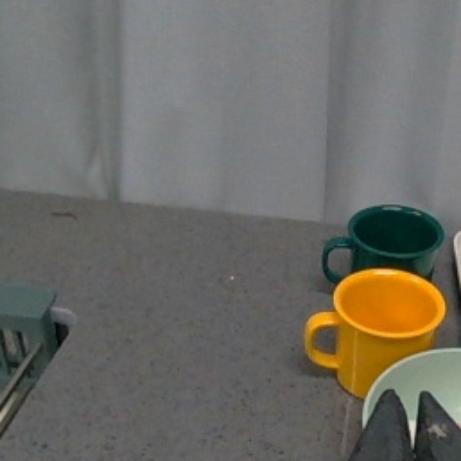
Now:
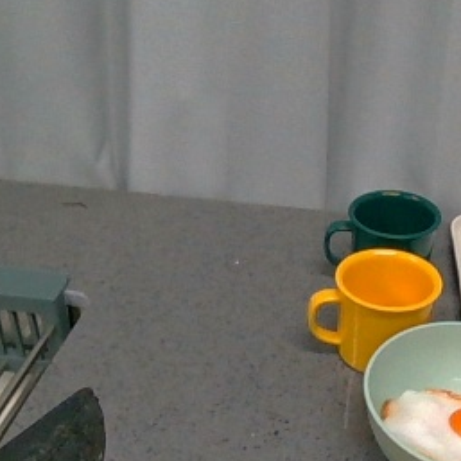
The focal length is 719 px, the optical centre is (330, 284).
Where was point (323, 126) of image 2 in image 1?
[322, 135]
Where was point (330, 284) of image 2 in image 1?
[329, 304]
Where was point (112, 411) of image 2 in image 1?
[97, 440]
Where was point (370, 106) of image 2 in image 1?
[371, 115]
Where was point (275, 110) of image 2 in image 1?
[272, 118]
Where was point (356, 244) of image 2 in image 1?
[355, 262]
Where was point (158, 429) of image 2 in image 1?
[146, 460]
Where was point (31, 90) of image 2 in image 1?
[19, 96]
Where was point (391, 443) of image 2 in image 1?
out of view
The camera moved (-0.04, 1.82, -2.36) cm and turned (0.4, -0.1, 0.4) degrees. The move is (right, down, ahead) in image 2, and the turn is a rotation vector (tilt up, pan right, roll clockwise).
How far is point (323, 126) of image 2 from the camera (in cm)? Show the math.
Match in image 1: (322, 135)
Lens distortion: small
With the camera's turn undone = (322, 135) rotated by (-0.4, 0.1, -0.4) degrees = (322, 140)
Shift in y = 140 - 126 = 14 px
Pixels from centre = 140 - 284 = -144 px
Depth = (focal length × move down - pixels from centre × move ahead) / shift = (719 × 1.82 - (-144) × (-2.36)) / 14 = (1308.58 - 339.84) / 14 = 968.74 / 14 = 69.2 cm
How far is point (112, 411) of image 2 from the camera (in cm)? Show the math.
Match in image 1: (97, 440)
Lens distortion: small
With the camera's turn undone = (97, 440) rotated by (-0.4, 0.1, -0.4) degrees = (99, 447)
Shift in y = 447 - 411 = 36 px
Pixels from centre = 447 - 284 = 163 px
Depth = (focal length × move down - pixels from centre × move ahead) / shift = (719 × 1.82 - 163 × (-2.36)) / 36 = (1308.58 - (-384.68)) / 36 = 1693.26 / 36 = 47.0 cm
